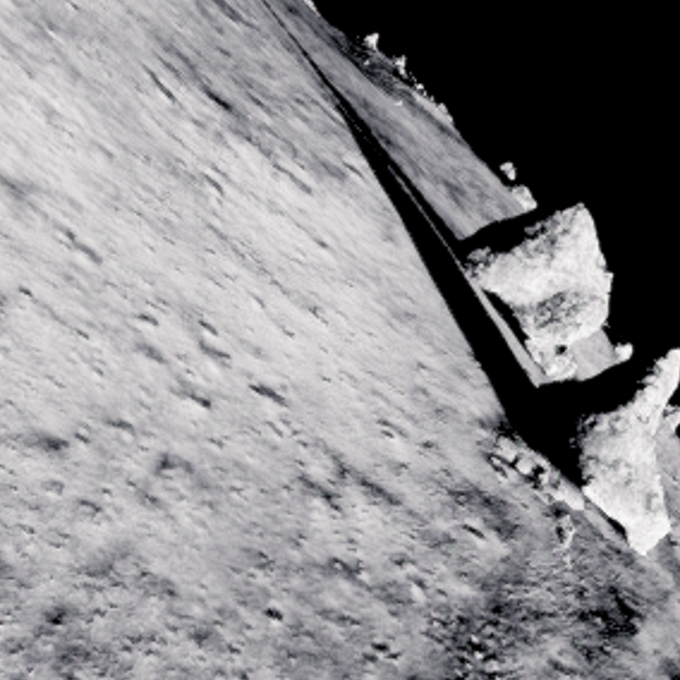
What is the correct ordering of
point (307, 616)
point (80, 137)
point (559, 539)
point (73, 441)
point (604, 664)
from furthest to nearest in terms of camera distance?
point (559, 539), point (604, 664), point (80, 137), point (307, 616), point (73, 441)

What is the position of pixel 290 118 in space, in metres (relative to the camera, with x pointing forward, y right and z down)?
(31.77, -2.17, -9.07)

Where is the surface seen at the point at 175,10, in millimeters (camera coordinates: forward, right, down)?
(26901, -5912, -11763)

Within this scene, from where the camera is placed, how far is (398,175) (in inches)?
1824

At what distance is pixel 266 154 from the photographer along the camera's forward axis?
26951 millimetres

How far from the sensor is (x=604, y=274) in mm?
43320

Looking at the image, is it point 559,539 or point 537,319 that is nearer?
point 559,539

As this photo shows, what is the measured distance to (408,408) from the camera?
81.7 feet

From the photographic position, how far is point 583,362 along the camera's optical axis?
83846 millimetres

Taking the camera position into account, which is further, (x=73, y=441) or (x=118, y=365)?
(x=118, y=365)

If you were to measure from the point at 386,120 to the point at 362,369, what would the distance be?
48.8 metres

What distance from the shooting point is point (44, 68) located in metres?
17.2

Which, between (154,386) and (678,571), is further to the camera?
(678,571)

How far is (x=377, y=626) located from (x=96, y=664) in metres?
7.95

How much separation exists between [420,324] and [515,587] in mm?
10477

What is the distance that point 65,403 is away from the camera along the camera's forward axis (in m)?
12.6

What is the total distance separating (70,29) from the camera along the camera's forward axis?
19233 mm

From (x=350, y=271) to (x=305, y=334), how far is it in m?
6.06

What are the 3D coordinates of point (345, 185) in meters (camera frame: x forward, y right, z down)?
(33.03, 0.03, -6.48)

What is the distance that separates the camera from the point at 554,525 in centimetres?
2829

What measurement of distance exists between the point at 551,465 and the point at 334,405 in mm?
12437

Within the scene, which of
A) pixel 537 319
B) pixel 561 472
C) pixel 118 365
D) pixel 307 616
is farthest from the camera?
pixel 537 319

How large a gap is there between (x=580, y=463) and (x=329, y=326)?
12.1 metres
